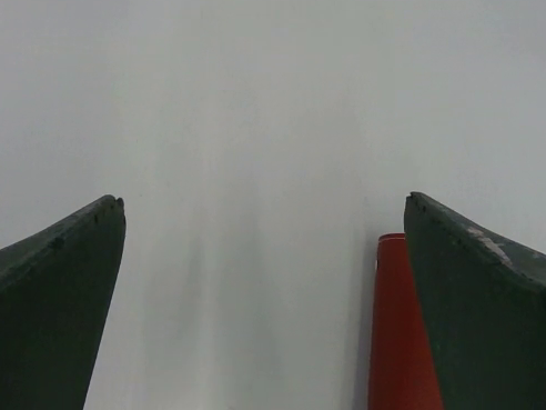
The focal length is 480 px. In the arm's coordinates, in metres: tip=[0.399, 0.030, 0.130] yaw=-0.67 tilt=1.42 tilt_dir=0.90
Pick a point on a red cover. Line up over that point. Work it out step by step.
Red cover: pixel (404, 385)
Where the gripper would land: (261, 297)
Offset right in the picture ≈ 0.066 m
Offset up in the picture ≈ -0.042 m
Picture right, in the arm's axes = (cos(yaw), sin(yaw)) = (cos(-0.67), sin(-0.67)) = (0.784, -0.621)
Picture up, in the arm's axes = (-sin(yaw), cos(yaw)) = (0.621, 0.784)
Move = offset right * picture right + offset up * picture up = 0.066 * (0.784, -0.621) + (-0.042) * (0.621, 0.784) = (0.026, -0.074) m
Target = tip + move = (0.399, 0.030) + (0.026, -0.074) = (0.425, -0.044) m
Length of the move = sqrt(0.026^2 + (-0.074)^2) = 0.078 m
Lined up already (within 0.02 m)? 0.078 >= 0.02, so no
